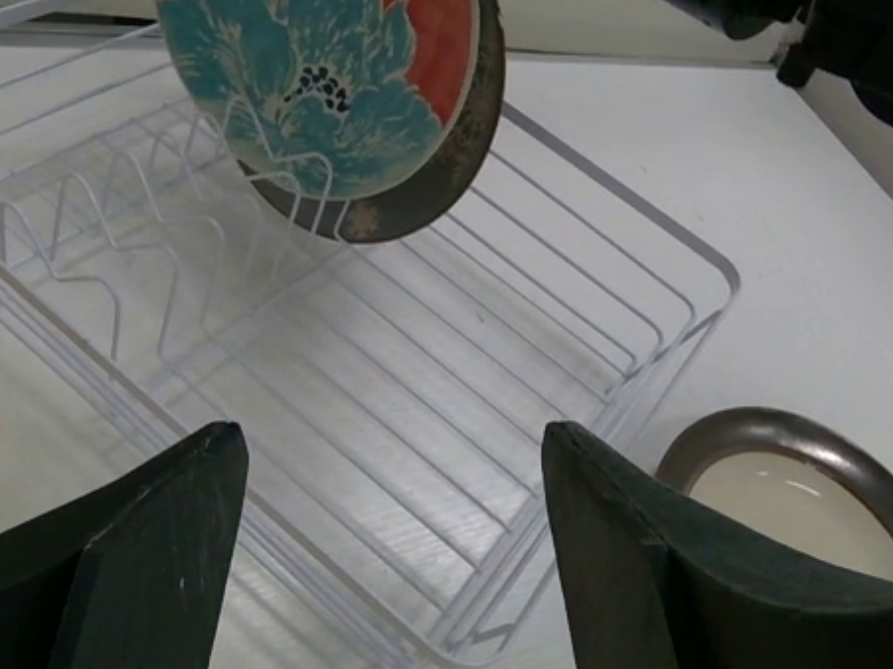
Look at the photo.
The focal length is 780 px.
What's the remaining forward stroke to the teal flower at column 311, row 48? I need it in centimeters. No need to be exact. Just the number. 31
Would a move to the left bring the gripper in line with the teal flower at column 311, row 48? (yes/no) yes
